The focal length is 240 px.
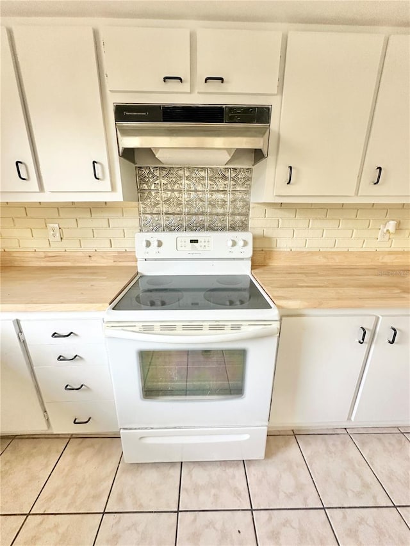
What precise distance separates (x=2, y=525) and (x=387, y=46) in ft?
9.15

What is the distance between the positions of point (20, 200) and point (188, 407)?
55.2 inches

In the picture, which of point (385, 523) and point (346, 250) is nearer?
point (385, 523)

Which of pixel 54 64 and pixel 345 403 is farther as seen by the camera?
pixel 345 403

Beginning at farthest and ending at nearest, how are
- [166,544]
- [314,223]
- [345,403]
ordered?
[314,223], [345,403], [166,544]

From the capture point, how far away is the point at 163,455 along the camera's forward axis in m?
1.25

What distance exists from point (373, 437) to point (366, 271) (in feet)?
3.35

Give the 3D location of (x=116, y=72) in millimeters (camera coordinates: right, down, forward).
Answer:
(-407, -919, 1097)

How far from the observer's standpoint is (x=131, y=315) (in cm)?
105

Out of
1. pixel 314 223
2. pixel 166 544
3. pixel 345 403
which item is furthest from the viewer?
pixel 314 223

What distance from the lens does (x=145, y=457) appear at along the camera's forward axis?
126cm

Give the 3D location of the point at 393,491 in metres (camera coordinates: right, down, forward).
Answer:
(0.94, 1.09, 1.19)

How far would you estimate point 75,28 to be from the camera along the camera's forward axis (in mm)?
1056

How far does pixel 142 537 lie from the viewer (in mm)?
1016

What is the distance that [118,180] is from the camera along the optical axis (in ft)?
4.17

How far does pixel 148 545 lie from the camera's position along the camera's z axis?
99 centimetres

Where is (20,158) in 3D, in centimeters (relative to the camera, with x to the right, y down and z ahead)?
(-93, -58, 121)

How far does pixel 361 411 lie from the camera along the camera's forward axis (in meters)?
1.37

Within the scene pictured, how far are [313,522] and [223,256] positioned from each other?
53.1 inches

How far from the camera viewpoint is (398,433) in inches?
58.4

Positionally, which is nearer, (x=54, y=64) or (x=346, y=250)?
(x=54, y=64)

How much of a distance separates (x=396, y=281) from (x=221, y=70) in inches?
58.1

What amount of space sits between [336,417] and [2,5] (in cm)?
257
